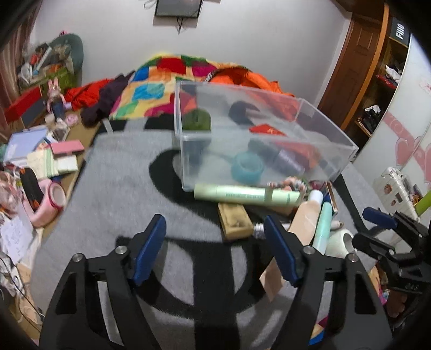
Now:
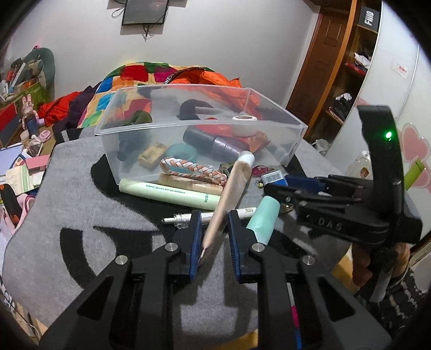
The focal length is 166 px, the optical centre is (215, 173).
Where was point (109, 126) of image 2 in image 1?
[181, 126]
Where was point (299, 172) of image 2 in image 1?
[343, 188]
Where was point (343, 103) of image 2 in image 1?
[372, 115]
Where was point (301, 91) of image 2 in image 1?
[331, 97]
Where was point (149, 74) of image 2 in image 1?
[187, 68]
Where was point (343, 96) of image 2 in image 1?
[372, 108]
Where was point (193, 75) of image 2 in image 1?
[236, 75]
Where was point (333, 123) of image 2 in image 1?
[360, 134]
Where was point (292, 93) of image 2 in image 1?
[322, 98]
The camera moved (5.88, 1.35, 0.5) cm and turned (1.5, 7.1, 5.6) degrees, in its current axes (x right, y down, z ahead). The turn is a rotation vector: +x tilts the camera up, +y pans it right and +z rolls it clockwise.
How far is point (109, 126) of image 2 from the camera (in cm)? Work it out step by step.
Match in image 1: (181, 126)
Lens distortion: too large to triangulate
Depth by eye: about 15.0 cm
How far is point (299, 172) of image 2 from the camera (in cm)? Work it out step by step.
Match in image 1: (343, 188)
Lens distortion: too large to triangulate
Depth by eye: about 24.8 cm
